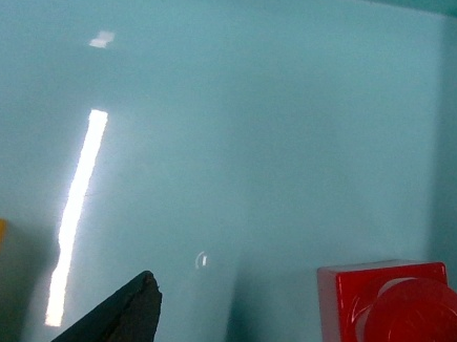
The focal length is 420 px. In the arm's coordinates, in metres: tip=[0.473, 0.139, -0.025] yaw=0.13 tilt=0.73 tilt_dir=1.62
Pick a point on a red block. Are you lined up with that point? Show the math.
Red block: at (395, 323)
Going straight down, the gripper lands at: (317, 296)
Gap right in the image ≈ 0.013 m
Gap up in the image ≈ -0.005 m
Image right, in the arm's axes = (cos(yaw), sin(yaw)) = (cos(0.13), sin(0.13)) = (0.992, 0.130)
Image up, in the arm's axes = (-sin(yaw), cos(yaw)) = (-0.130, 0.992)
Move = gap right · image right + gap up · image up = 0.013 · (0.992, 0.130) + (-0.005) · (-0.130, 0.992) = (0.014, -0.003) m
Goal = tip + move = (0.473, 0.139) + (0.014, -0.003) = (0.487, 0.136) m
Distance to move = √(0.014² + (-0.003)²) = 0.014 m
Lined up (within 0.02 m)? 0.014 < 0.02, so yes
